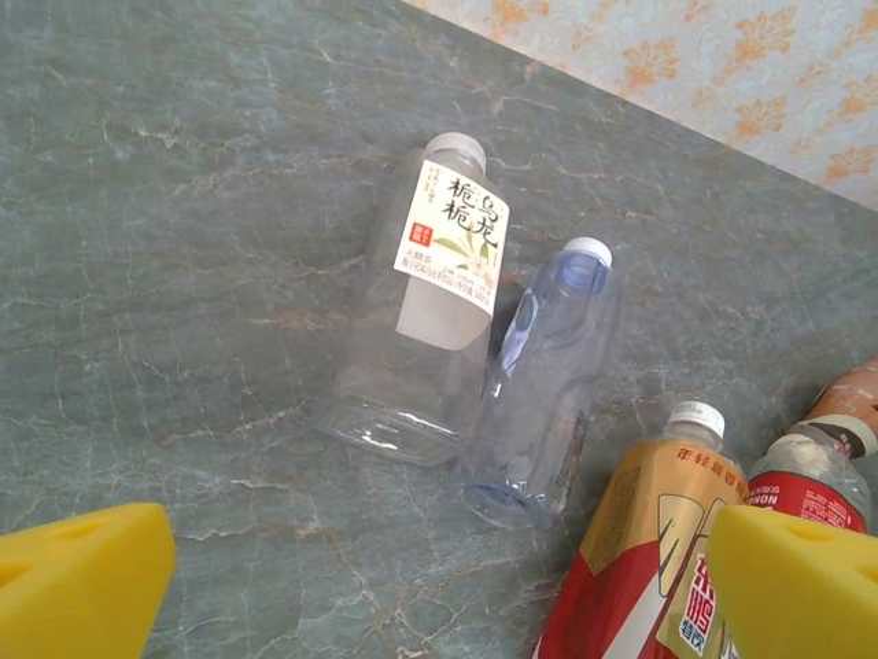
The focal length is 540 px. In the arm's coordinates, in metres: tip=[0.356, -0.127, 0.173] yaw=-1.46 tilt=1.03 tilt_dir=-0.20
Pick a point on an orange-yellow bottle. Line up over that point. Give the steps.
Orange-yellow bottle: pixel (638, 563)
Spot straight below the gripper: (270, 588)
Offset right in the picture ≈ 0.147 m
Offset up in the picture ≈ 0.010 m
Picture right, in the arm's axes = (cos(yaw), sin(yaw)) = (cos(-1.46), sin(-1.46)) = (0.111, -0.994)
Picture up, in the arm's axes = (-sin(yaw), cos(yaw)) = (0.994, 0.111)
Move = offset right · picture right + offset up · picture up = 0.147 · (0.111, -0.994) + 0.010 · (0.994, 0.111) = (0.026, -0.145) m
Target = tip + move = (0.356, -0.127) + (0.026, -0.145) = (0.382, -0.272) m
Length of the move = √(0.026² + (-0.145)²) = 0.147 m
Already lined up (within 0.02 m)? 0.147 ≥ 0.02, so no
